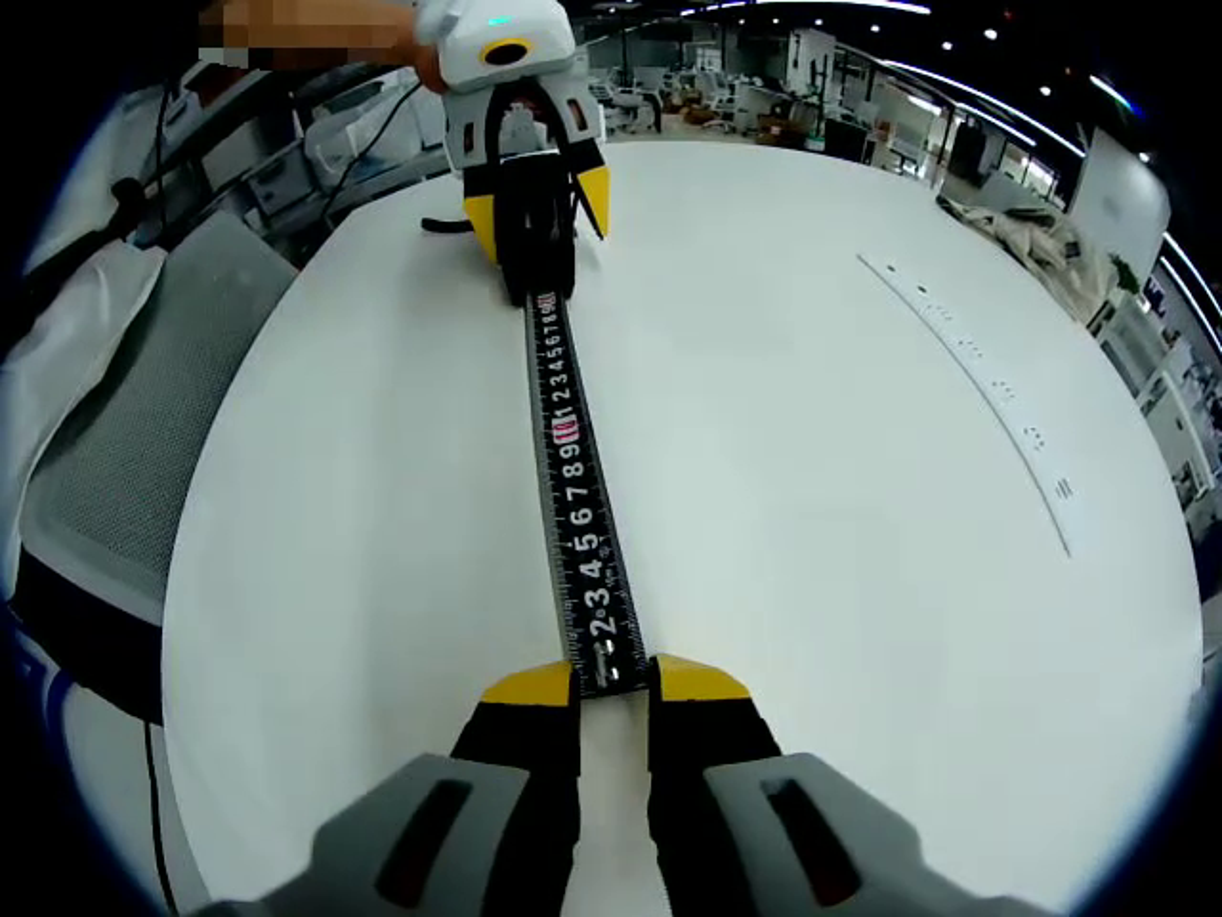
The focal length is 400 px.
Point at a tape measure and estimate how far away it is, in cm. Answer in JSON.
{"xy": [592, 591], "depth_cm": 12.6}
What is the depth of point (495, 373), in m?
0.202
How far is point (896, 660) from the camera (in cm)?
11.9
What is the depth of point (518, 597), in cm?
14.1
